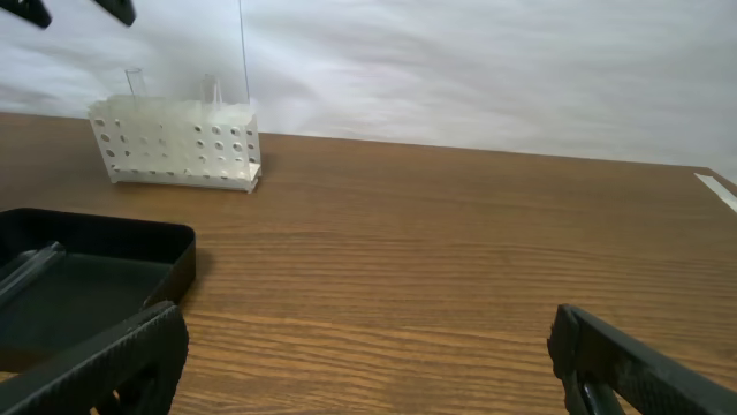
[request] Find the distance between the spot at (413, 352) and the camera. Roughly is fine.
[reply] 29 cm
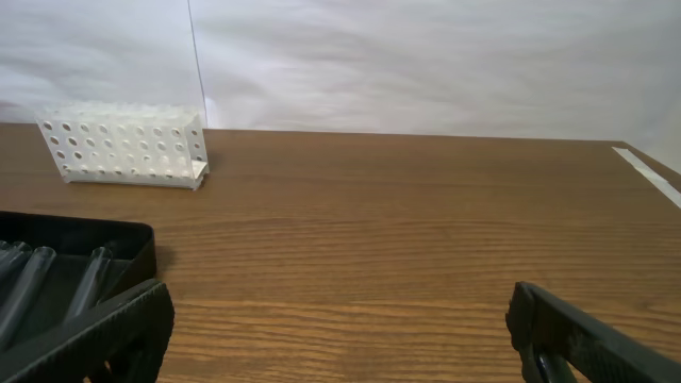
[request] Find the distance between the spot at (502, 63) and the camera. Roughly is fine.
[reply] 58 cm
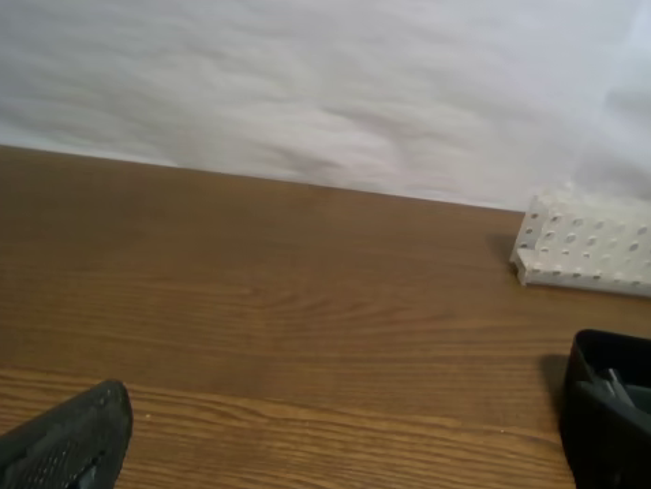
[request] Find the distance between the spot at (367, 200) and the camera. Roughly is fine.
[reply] 62 cm
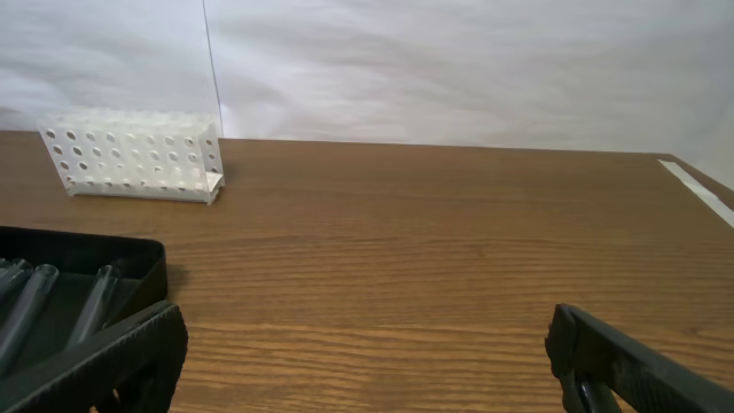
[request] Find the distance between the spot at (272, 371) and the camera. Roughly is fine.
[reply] 27 cm
